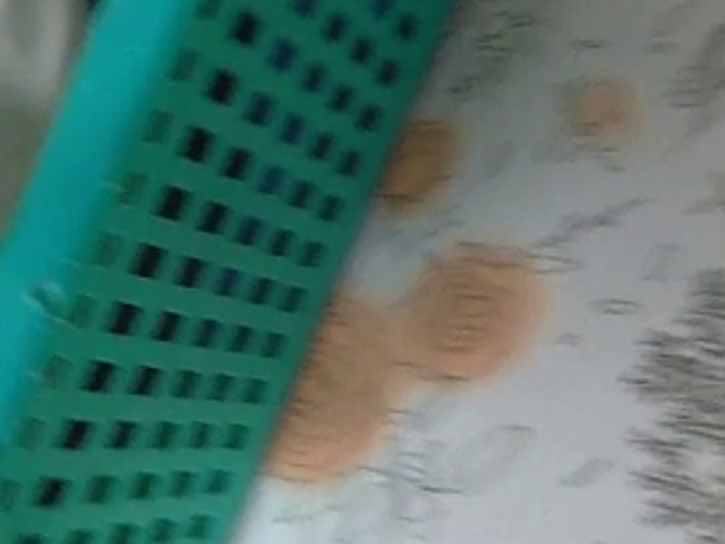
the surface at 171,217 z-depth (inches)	6.4
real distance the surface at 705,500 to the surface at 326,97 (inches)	4.0
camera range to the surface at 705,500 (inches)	7.3
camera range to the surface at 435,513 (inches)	8.5
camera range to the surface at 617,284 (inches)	8.0
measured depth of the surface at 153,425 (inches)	7.3
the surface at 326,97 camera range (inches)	7.8
